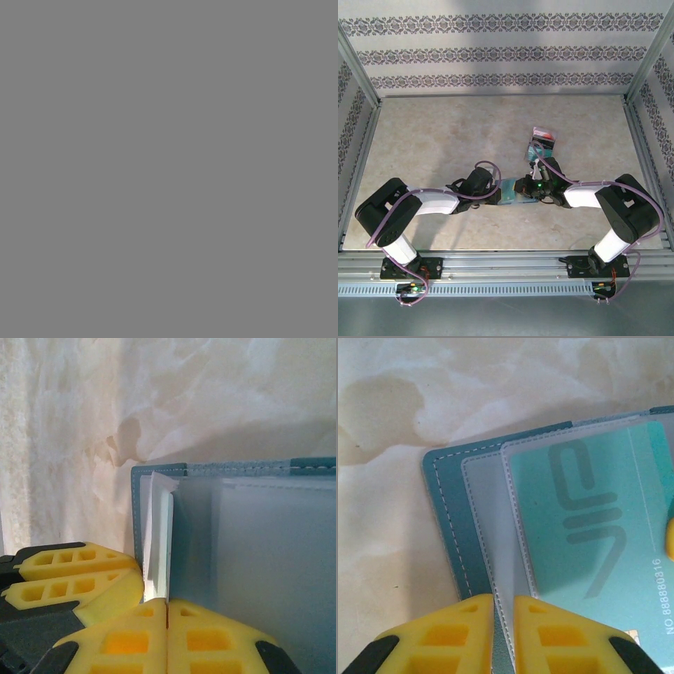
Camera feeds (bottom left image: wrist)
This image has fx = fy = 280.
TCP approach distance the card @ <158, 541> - 1.8 inches
